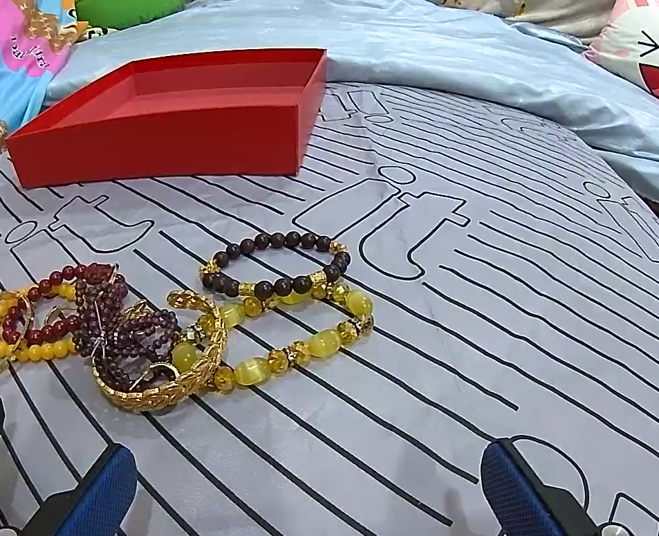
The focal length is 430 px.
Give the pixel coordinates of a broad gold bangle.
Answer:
[169,390]

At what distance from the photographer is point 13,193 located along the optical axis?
0.946ft

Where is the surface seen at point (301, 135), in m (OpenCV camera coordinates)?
(-0.018, -0.091, 0.281)

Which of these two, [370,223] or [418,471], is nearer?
[418,471]

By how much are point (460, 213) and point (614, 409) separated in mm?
149

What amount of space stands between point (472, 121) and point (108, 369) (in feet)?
1.277

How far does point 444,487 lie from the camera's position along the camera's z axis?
4.96 inches

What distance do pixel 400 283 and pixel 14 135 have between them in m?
0.318

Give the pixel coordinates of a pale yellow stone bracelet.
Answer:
(308,348)

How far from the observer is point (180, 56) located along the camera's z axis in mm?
443

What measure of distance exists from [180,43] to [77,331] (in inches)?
22.04

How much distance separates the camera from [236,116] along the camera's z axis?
0.859 feet

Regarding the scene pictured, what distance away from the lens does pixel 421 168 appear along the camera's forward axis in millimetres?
303

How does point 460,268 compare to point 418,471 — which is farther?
point 460,268

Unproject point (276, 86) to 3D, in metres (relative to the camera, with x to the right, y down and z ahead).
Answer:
(-0.059, -0.214, 0.467)

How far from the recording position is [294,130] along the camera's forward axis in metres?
0.266

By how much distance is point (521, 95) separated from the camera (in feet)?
1.513

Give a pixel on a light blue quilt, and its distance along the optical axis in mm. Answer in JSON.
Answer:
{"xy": [480, 65], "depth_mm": 508}

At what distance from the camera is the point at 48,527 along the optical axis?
0.061 meters

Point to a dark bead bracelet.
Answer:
(276, 262)

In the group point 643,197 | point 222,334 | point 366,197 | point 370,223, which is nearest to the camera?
point 222,334
